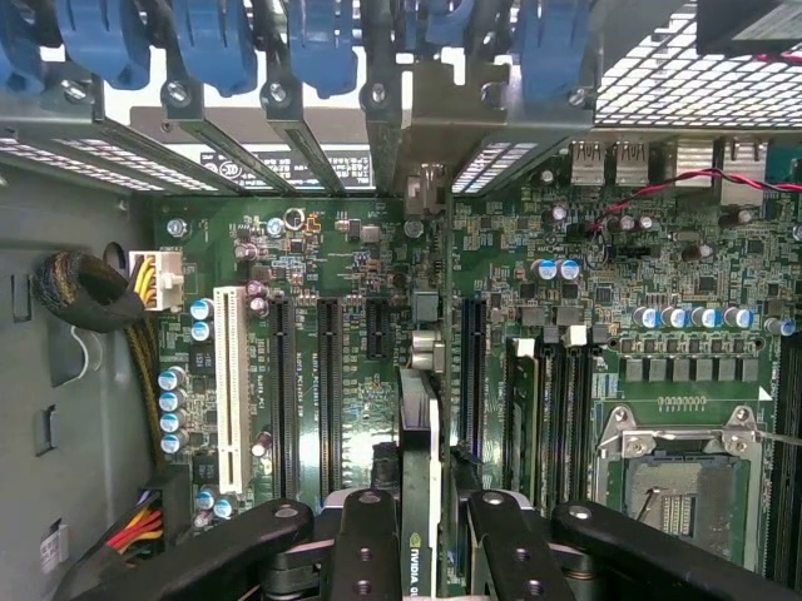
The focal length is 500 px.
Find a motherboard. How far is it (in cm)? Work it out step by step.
Location: (599, 362)
Endpoints: (159, 324), (780, 373)
Span in the image = sqrt((780 - 159)^2 + (373 - 324)^2) = 623 px
Real span: about 27.4 cm
Distance from the camera = focal length * real span / span in the image = 500 * 27.4 / 623 = 22.0 cm
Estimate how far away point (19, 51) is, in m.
0.089
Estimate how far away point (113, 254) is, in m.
0.191
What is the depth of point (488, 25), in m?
0.093
